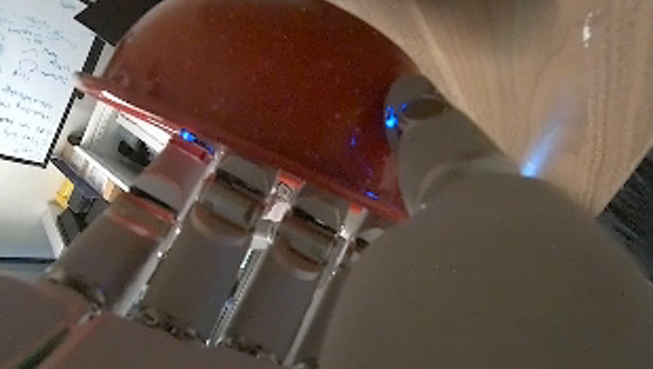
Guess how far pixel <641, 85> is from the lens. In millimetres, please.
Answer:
166 millimetres.
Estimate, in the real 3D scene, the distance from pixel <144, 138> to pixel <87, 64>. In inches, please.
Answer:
16 inches.
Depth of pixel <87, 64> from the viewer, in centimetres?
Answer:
231 centimetres.
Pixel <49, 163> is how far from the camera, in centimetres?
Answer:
238 centimetres.
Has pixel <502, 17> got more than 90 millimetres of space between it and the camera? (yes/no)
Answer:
Yes.
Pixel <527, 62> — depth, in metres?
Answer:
0.20 metres.
